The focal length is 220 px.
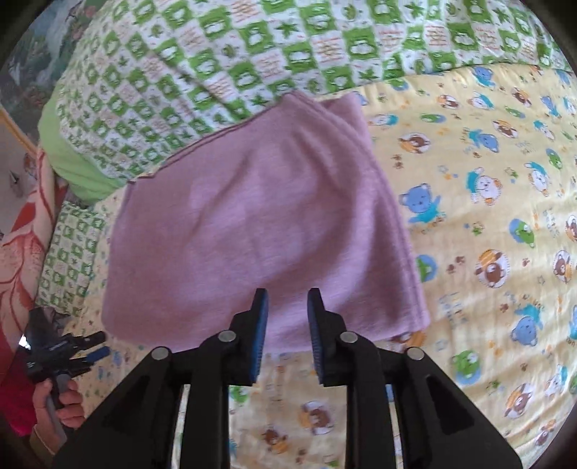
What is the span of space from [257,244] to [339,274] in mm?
81

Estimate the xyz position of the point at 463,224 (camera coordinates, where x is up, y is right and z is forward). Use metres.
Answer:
(0.011, 0.137, 0.130)

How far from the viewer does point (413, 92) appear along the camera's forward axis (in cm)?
18.8

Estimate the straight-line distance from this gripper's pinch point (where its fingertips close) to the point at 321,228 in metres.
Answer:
0.066

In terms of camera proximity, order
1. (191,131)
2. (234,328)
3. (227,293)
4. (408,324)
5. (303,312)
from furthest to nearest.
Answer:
(191,131), (227,293), (303,312), (408,324), (234,328)

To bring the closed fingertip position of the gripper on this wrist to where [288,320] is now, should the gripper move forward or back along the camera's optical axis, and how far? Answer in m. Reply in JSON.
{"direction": "forward", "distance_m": 0.033}

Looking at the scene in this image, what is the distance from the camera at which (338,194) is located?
17.3 centimetres

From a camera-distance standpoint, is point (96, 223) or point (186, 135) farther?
point (96, 223)

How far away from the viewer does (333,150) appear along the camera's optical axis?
189mm

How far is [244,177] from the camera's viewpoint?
225 millimetres

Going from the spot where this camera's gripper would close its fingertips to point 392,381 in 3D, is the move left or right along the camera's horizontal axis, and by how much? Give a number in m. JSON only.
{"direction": "right", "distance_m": 0.038}

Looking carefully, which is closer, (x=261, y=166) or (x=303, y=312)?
(x=303, y=312)

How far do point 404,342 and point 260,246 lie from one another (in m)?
0.144

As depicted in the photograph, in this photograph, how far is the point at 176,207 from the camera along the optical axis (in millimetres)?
256

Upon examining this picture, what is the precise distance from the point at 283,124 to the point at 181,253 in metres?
0.190

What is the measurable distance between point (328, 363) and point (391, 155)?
7.09 inches

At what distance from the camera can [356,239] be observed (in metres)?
0.156

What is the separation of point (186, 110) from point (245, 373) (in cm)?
36.0

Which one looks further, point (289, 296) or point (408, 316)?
point (289, 296)

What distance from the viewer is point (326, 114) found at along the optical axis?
0.205 m

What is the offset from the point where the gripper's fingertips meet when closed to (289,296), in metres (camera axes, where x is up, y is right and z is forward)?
(-0.008, 0.001, 0.037)

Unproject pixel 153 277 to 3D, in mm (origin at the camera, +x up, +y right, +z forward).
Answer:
(-50, -167, 239)

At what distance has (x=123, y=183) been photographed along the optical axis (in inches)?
17.55

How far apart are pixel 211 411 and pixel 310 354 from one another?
141mm

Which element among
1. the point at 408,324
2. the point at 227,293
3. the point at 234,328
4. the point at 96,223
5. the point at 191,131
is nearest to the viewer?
the point at 234,328

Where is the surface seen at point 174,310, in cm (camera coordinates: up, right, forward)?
(-7.9, -12.3, 21.0)

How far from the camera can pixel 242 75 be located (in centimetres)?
23.6
